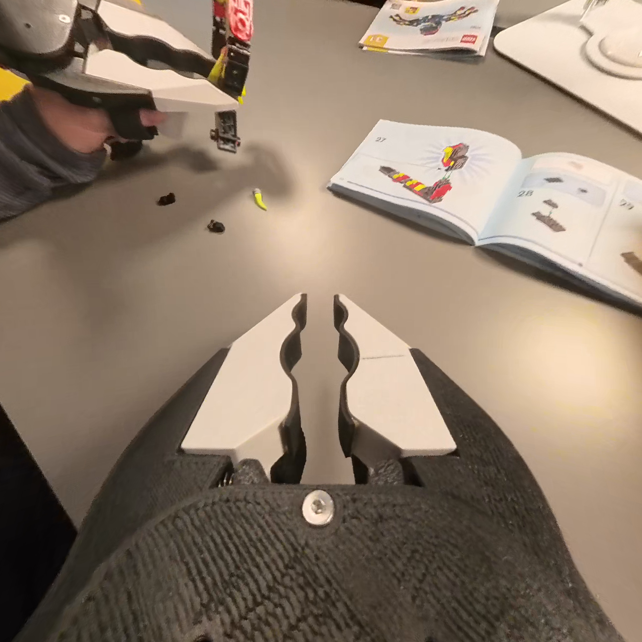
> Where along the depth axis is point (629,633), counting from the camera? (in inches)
4.8in
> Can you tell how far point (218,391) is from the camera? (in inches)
3.1in
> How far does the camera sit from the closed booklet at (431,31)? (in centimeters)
30.8cm
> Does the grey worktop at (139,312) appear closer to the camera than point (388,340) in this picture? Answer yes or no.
no
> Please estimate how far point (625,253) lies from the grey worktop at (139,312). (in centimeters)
35.4cm
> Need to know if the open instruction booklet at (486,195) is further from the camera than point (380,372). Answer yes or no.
yes
